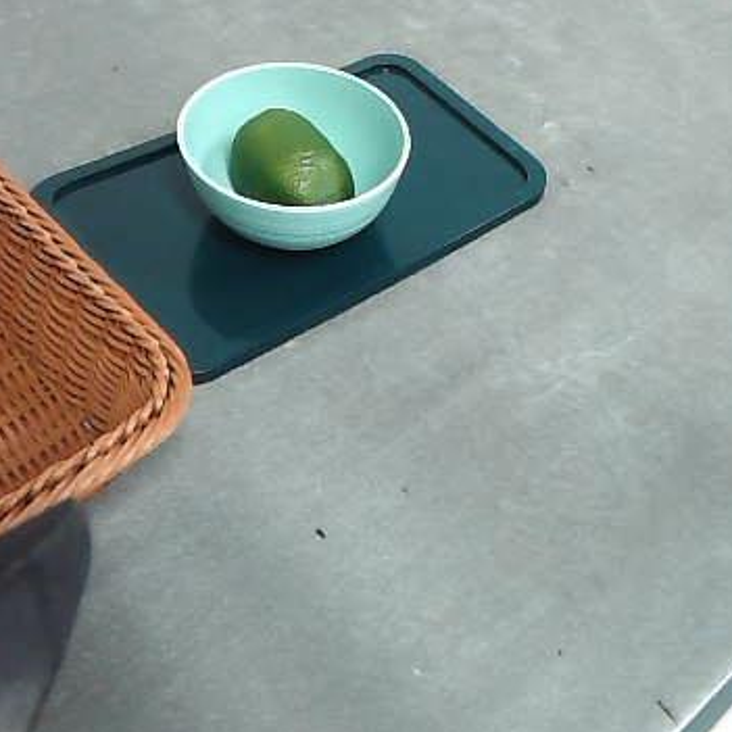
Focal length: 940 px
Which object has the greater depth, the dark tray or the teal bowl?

dark tray

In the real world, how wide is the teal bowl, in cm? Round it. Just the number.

12

